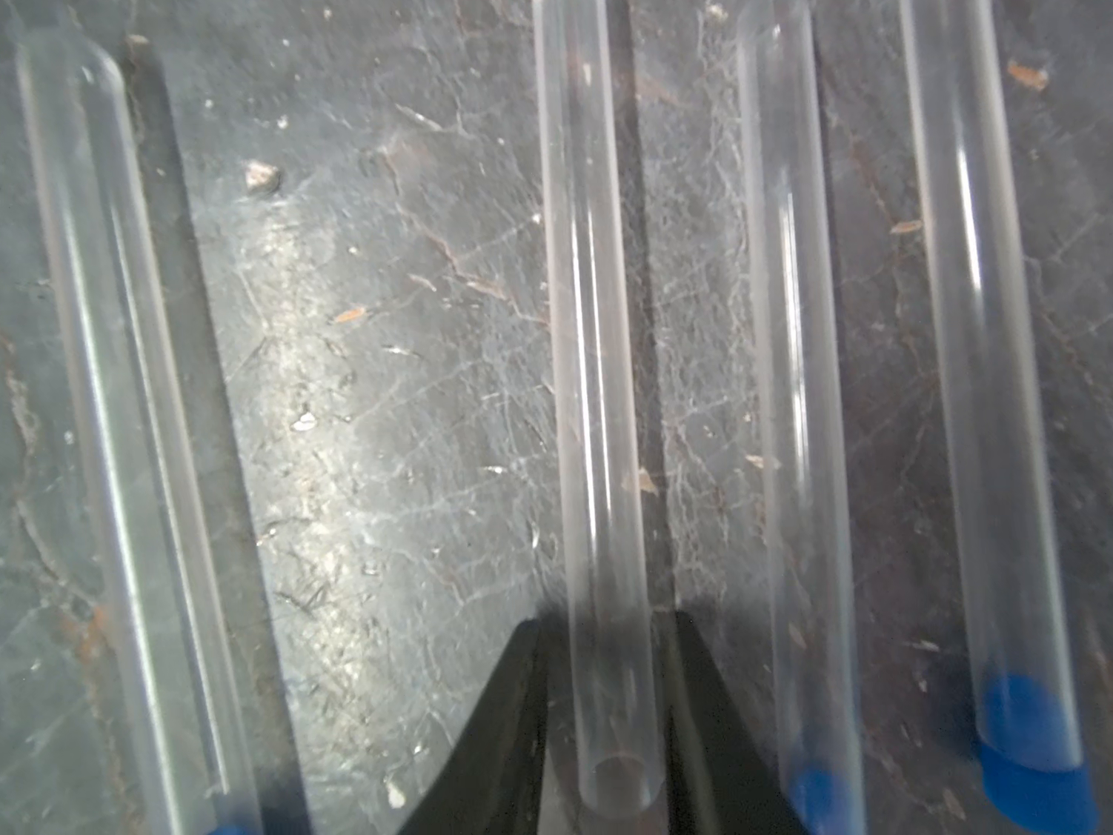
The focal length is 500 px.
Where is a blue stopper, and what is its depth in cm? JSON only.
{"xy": [1040, 790], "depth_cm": 9.0}
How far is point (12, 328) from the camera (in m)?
0.097
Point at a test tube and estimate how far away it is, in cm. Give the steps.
Position in the image: (610, 633)
Opposite edges: (555, 383), (632, 377)
Size in the image = √((632 − 555)² + (383 − 377)²) = 77 px
Real size ≈ 1.5 cm
Distance from the camera = focal length × real size ÷ size in the image = 500 × 1.5 ÷ 77 = 9.7 cm
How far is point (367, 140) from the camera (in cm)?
9.9
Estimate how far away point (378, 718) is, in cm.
9.9
